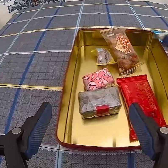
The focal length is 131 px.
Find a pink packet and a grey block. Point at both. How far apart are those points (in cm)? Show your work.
Pink packet: at (97, 81), depth ≈ 20.9 cm
Grey block: at (98, 103), depth ≈ 18.2 cm
Difference in the image plane ≈ 2.8 cm
Depth difference = 20.9 - 18.2 = 2.7 cm
Distance = √(difference in the image plane² + depth difference²) = √(2.8² + 2.7²) = 3.9 cm
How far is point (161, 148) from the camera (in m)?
0.059
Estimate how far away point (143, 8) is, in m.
0.487
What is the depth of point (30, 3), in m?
0.649
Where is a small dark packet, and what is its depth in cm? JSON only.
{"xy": [103, 56], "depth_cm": 25.6}
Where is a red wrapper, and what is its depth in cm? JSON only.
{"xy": [140, 97], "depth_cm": 19.8}
